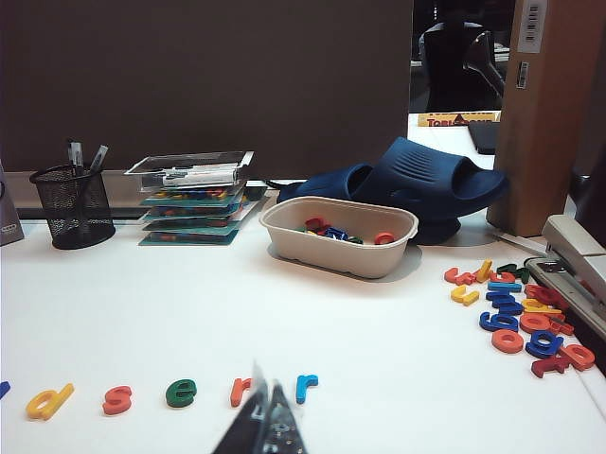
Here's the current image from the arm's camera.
Q: Which is nearer to us in this shot, the spot at (325, 49) or the spot at (572, 261)?
A: The spot at (572, 261).
Q: Which is nearer to us in this shot, the spot at (94, 42) or the spot at (515, 317)?
A: The spot at (515, 317).
Q: Which is nearer to us in this shot, the spot at (526, 211) or the spot at (403, 351)?
A: The spot at (403, 351).
